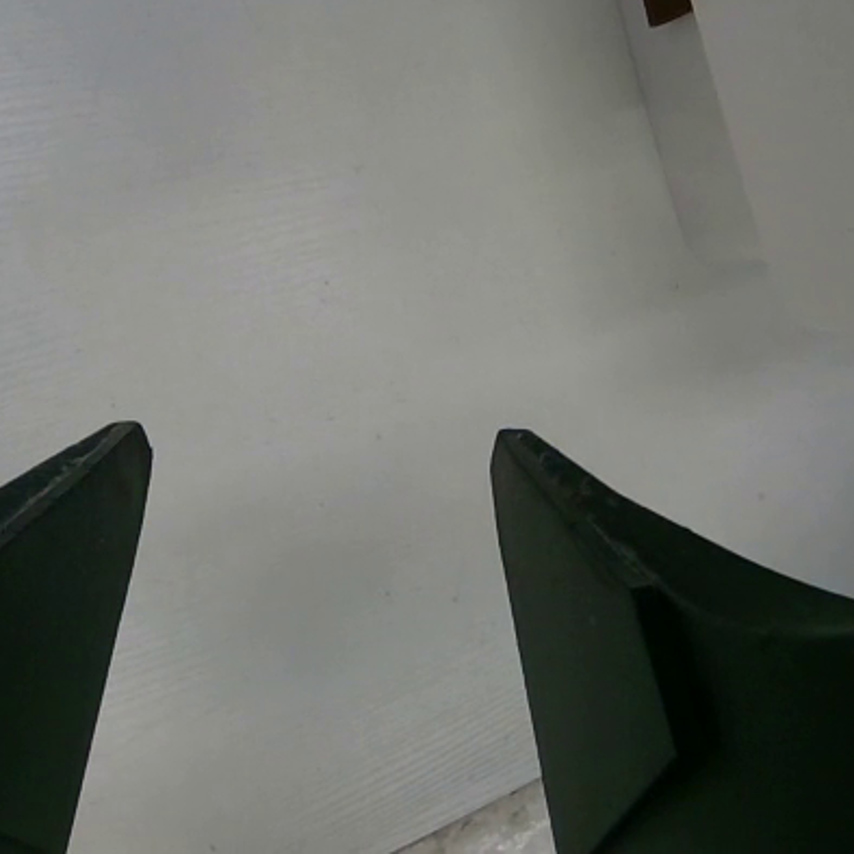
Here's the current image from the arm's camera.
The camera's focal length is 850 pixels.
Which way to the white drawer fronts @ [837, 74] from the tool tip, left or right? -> Pretty sure it's right.
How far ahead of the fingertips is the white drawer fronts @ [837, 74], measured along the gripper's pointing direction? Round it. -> Estimated 13cm.
